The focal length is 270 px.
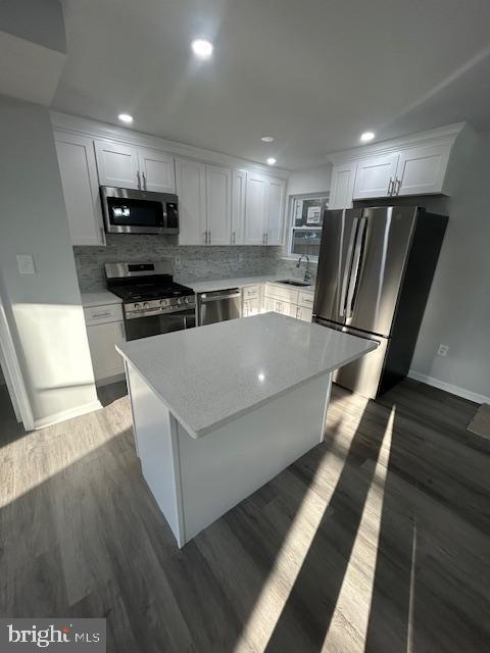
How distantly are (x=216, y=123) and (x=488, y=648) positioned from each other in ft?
12.0

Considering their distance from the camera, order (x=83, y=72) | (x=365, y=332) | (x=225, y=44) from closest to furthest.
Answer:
(x=225, y=44)
(x=83, y=72)
(x=365, y=332)

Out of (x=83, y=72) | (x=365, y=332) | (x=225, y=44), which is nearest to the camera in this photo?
(x=225, y=44)

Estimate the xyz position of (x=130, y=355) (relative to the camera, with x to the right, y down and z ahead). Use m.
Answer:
(-0.61, 0.15, 1.43)

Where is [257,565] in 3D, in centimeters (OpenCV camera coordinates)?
(6, 119, 133)

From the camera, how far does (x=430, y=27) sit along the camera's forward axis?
1.26 meters

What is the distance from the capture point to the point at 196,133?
2.66 metres

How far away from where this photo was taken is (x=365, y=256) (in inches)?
101

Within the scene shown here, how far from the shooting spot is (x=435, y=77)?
1.62 metres

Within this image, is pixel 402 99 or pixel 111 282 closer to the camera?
pixel 402 99

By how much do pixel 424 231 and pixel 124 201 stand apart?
2.87 meters

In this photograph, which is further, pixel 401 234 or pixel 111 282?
pixel 111 282

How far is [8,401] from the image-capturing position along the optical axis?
2.55 meters

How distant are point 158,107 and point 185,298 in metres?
1.74

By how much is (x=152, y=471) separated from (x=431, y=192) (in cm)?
320

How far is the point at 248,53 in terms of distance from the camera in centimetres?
151

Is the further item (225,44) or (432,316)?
(432,316)

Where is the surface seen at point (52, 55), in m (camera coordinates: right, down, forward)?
(-0.96, -1.35, 1.33)

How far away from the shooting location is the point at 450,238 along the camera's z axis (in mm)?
2758

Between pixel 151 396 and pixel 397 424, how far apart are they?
2.17 meters

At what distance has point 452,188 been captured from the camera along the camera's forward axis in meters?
2.53

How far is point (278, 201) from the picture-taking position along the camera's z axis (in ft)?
13.6

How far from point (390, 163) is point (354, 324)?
5.39 feet
